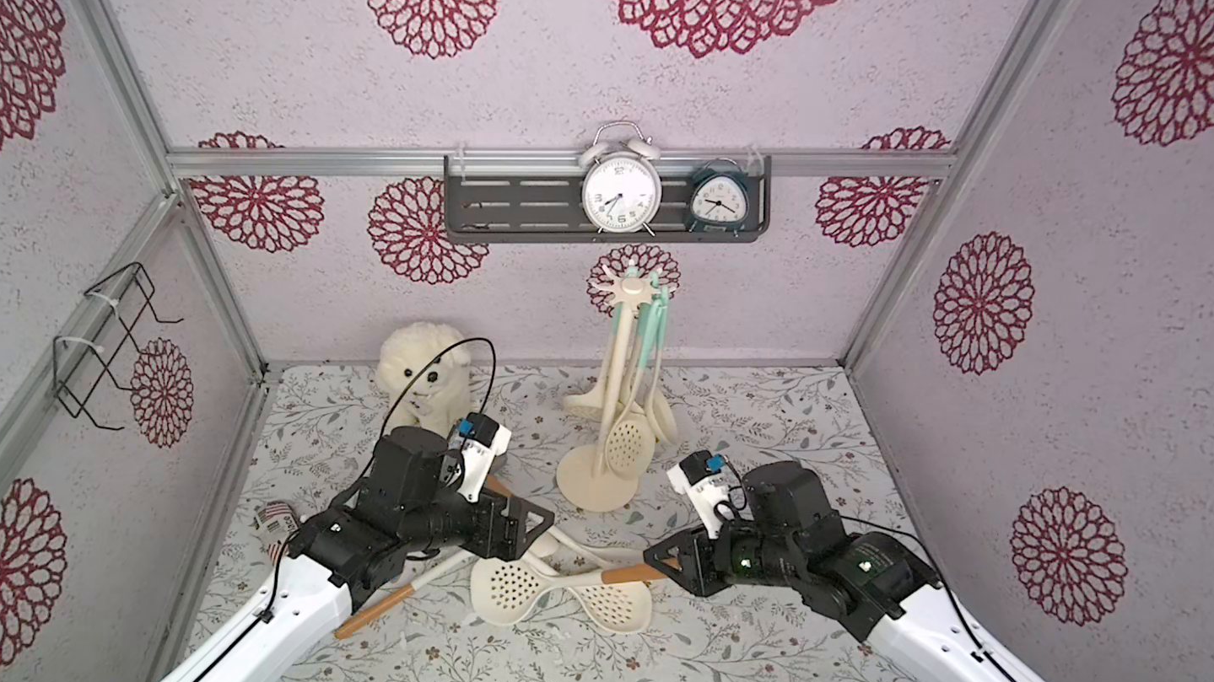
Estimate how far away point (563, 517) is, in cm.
101.9
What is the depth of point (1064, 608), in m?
0.799
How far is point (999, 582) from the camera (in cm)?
90.8
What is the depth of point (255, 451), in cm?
111.6
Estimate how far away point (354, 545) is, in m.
0.537
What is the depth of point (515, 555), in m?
0.654
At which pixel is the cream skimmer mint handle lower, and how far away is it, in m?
(664, 416), 1.015 m
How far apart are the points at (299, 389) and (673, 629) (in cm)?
79.9
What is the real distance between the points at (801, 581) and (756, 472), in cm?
10.5
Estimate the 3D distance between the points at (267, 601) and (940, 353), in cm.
106.6
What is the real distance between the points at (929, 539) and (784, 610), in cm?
33.2
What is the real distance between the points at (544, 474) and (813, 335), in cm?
61.9
